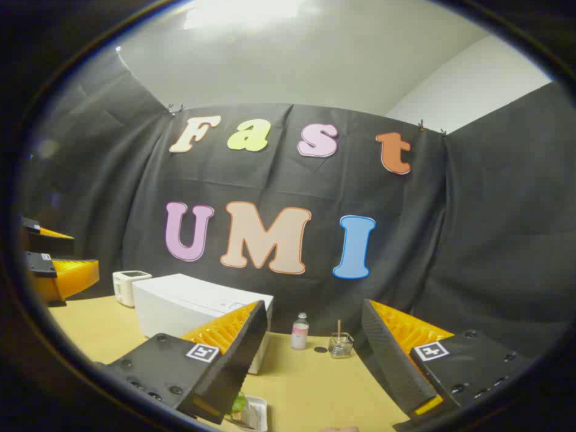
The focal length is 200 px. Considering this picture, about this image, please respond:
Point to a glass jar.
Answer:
(341, 346)

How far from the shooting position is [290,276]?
76.3 cm

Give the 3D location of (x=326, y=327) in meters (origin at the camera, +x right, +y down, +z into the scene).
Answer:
(0.151, 0.560, 0.716)

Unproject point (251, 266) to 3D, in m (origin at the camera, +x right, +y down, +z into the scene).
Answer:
(-0.157, 0.234, 0.780)

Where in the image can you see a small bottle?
[300, 331]

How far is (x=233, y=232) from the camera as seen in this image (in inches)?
31.99

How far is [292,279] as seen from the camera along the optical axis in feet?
2.498

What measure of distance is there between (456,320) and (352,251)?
1.875 feet

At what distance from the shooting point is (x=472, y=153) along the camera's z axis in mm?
550

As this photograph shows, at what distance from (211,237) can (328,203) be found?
0.544 m

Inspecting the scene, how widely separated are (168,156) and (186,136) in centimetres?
16.5

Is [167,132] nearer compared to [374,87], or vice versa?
[167,132]

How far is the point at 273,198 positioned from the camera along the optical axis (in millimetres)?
836

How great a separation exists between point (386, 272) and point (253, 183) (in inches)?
28.86

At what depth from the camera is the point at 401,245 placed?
72.7 centimetres

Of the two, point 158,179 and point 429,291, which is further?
point 158,179

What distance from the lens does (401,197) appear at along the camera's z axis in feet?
2.596

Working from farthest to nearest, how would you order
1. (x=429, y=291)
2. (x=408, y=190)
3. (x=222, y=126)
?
1. (x=222, y=126)
2. (x=408, y=190)
3. (x=429, y=291)

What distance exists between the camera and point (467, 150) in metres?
0.585
